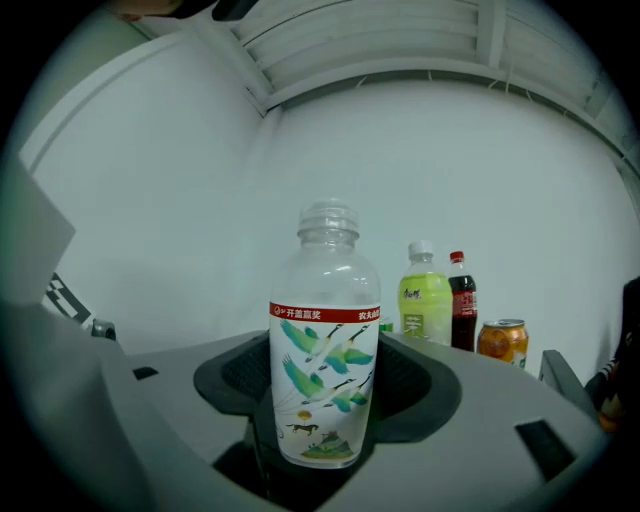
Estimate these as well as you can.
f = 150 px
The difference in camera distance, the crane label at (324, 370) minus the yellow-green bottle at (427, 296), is -6.4 cm.
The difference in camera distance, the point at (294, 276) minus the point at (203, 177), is -56.3 cm.
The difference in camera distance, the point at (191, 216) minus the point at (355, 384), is 52.4 cm.
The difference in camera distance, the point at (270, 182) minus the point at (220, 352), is 73.4 cm.
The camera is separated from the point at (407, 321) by 14.7 cm.
